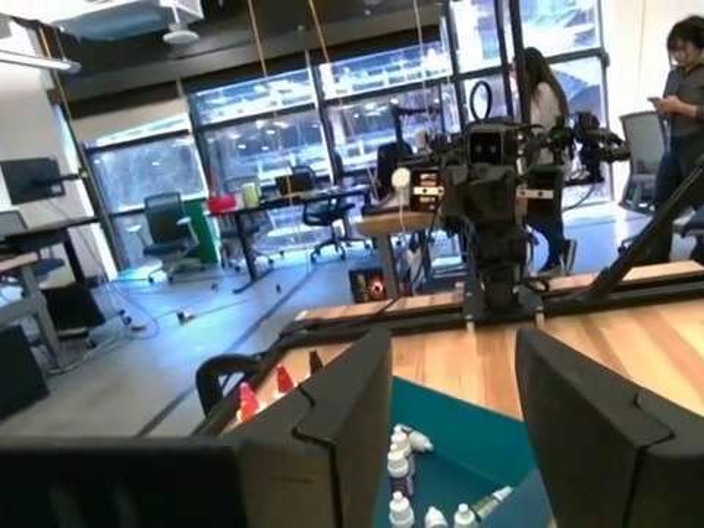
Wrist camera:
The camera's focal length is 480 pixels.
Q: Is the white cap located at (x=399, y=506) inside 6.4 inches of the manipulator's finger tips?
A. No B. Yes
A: A
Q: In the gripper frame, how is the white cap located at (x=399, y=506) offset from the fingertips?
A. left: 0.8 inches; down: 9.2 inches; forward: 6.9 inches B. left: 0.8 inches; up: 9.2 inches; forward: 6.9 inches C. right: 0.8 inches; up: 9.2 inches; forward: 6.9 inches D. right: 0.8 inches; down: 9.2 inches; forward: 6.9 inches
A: A
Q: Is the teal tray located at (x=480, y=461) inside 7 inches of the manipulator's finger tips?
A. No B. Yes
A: A
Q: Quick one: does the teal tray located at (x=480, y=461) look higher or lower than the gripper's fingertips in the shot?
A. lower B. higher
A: A
